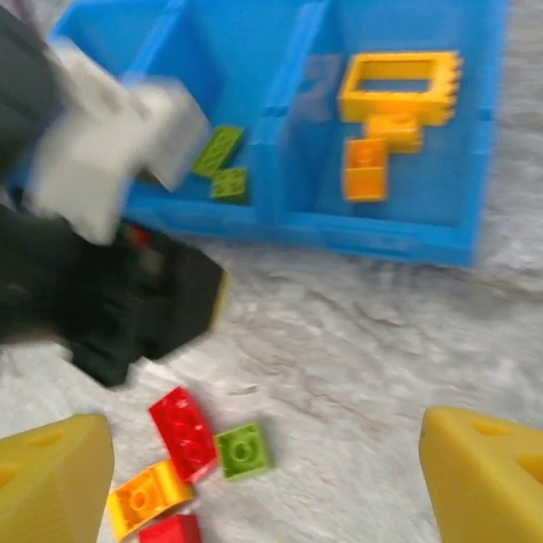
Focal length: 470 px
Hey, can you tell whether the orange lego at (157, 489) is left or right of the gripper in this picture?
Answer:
Left
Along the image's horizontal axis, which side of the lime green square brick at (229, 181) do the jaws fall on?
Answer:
Right
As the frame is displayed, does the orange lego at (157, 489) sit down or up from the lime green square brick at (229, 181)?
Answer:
Down
